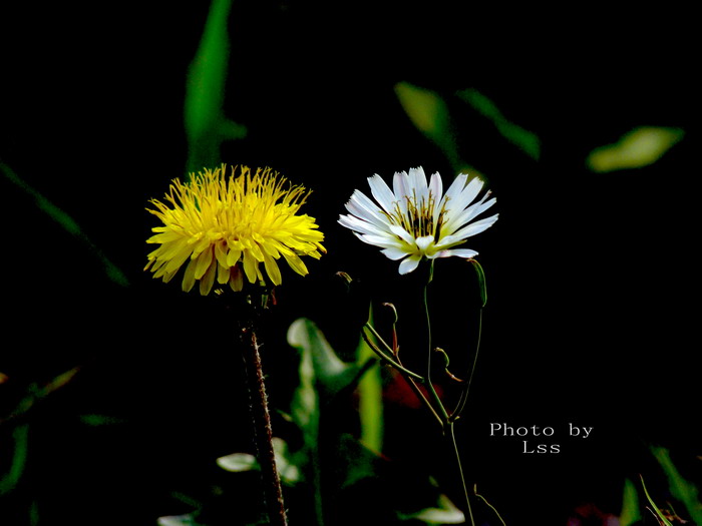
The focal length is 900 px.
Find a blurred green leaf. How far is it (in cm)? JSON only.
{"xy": [370, 399], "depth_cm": 23.3}
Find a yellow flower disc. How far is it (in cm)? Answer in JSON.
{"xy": [231, 228], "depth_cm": 17.3}
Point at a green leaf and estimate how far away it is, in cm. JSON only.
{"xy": [635, 149], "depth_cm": 24.4}
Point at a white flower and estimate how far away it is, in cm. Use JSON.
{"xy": [419, 216], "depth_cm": 18.4}
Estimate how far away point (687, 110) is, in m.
0.252
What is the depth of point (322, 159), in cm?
26.7
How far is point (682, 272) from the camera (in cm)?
24.6
